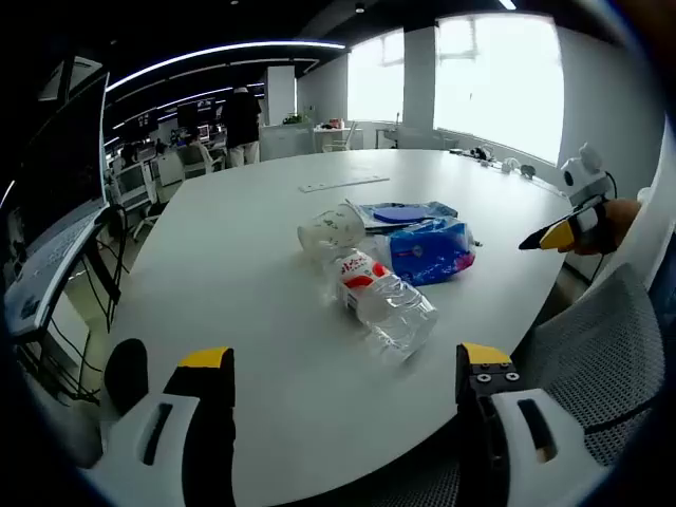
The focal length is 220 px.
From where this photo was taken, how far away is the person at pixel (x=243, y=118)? ~206.8 cm
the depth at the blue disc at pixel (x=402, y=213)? ~44.3 cm
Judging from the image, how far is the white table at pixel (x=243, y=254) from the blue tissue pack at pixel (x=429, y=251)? ~29.4 cm
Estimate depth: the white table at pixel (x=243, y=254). ~34.7 cm
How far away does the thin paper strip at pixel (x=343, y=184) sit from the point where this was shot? ~64.8 cm
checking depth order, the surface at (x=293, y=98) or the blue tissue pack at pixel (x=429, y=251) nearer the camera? The blue tissue pack at pixel (x=429, y=251)
